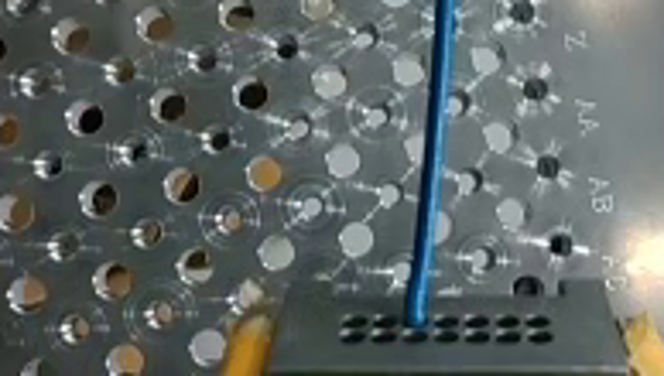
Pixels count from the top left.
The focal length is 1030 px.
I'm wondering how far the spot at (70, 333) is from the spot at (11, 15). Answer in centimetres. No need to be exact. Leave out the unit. 8
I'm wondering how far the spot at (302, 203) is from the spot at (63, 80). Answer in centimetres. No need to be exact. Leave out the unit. 7
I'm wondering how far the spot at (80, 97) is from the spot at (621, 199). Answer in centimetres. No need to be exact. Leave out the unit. 14
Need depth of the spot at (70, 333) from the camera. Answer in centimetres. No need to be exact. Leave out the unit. 25
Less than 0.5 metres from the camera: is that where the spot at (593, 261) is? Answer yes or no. Yes
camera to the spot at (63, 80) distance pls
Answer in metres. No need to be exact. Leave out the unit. 0.26
